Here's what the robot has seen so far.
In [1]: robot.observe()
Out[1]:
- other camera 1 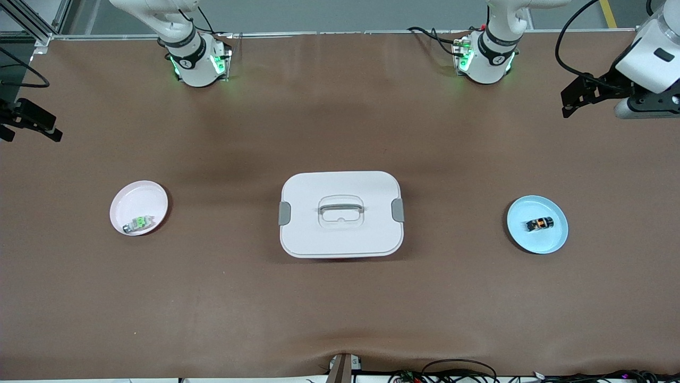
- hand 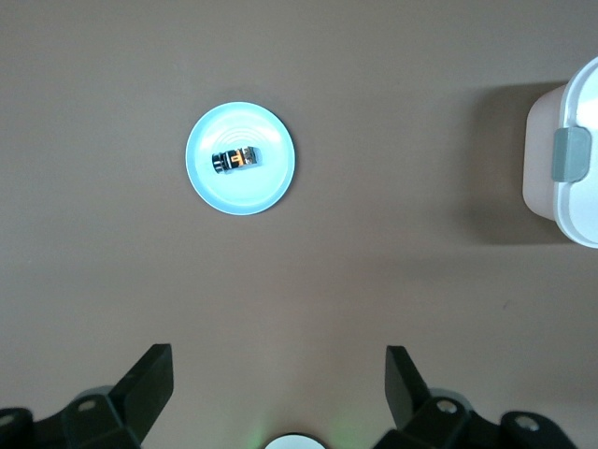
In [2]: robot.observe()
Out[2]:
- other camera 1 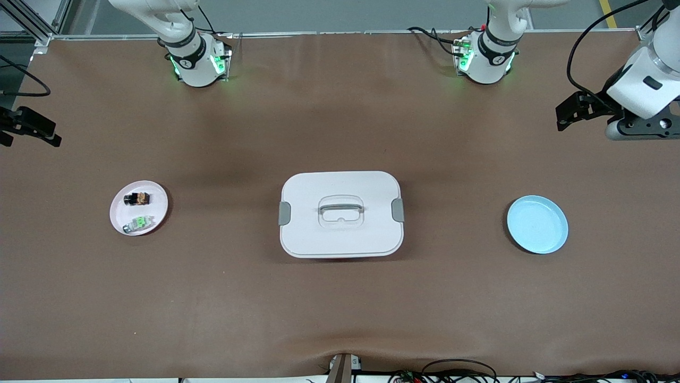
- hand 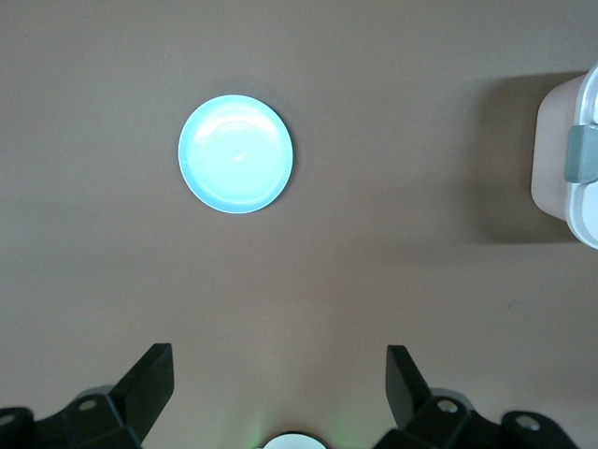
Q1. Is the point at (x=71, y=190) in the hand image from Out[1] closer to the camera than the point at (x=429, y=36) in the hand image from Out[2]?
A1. nope

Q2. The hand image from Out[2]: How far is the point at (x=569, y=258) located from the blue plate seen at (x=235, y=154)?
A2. ~0.572 metres

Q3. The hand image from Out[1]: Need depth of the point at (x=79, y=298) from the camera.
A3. ~0.693 metres

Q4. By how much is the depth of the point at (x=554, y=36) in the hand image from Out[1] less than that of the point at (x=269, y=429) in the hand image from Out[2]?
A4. 0.156 metres

